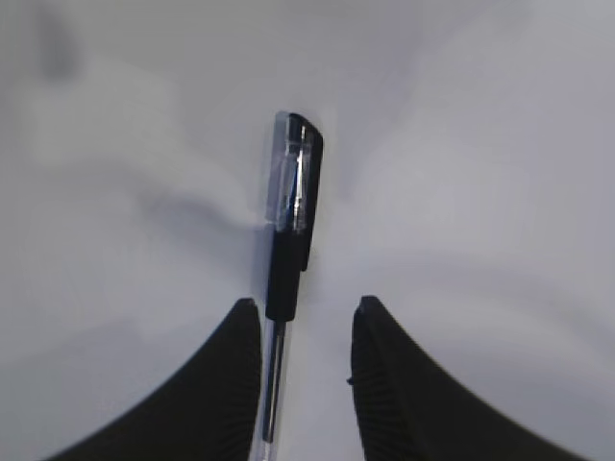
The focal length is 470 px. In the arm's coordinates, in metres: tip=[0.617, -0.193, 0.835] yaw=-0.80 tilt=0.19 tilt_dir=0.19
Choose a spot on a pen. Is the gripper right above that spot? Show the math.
Pen: pixel (302, 156)
Spot straight below the gripper: (291, 259)
Gap right in the picture ≈ 0.004 m
Gap up in the picture ≈ 0.034 m
Picture right, in the arm's axes = (cos(yaw), sin(yaw)) = (cos(-0.80), sin(-0.80)) = (0.697, -0.717)
Picture up, in the arm's axes = (-sin(yaw), cos(yaw)) = (0.717, 0.697)
Move = gap right × picture right + gap up × picture up = 0.004 × (0.697, -0.717) + 0.034 × (0.717, 0.697) = (0.027, 0.021) m
Goal = tip + move = (0.617, -0.193) + (0.027, 0.021) = (0.644, -0.172) m
Distance to move = √(0.027² + 0.021²) = 0.034 m
Lined up (within 0.02 m)? 0.034 ≥ 0.02, so no
